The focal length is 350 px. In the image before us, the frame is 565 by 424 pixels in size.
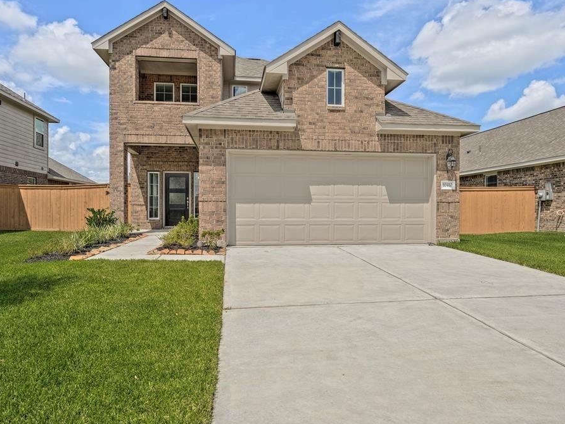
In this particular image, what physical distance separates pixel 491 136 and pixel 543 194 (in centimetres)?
800

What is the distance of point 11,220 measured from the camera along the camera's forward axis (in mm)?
14647

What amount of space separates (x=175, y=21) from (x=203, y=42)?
1288 millimetres

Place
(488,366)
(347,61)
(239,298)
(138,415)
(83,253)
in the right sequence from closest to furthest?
1. (138,415)
2. (488,366)
3. (239,298)
4. (83,253)
5. (347,61)

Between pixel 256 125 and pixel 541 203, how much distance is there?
45.9 ft

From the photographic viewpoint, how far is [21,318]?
3.94 metres

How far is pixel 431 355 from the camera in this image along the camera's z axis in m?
3.15

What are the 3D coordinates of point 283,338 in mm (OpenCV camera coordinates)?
(10, 1287, 3520)

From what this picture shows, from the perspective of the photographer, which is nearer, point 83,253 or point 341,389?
point 341,389

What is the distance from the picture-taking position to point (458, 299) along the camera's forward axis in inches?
190

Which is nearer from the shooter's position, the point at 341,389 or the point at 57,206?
the point at 341,389

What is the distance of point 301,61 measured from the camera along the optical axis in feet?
32.2

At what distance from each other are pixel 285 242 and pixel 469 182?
615 inches

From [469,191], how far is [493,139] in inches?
389

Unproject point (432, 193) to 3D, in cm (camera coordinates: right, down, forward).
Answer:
(451, -55, 1038)

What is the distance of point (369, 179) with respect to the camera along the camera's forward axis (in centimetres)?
1018

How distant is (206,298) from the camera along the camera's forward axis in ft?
15.4

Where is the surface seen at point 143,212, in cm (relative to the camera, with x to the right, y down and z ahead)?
(-605, 0, 1502)

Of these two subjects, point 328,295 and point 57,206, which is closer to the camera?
point 328,295

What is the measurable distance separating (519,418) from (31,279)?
6.62 meters

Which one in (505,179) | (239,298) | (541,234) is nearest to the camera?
(239,298)

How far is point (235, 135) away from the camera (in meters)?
9.52

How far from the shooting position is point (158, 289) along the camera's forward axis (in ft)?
16.7
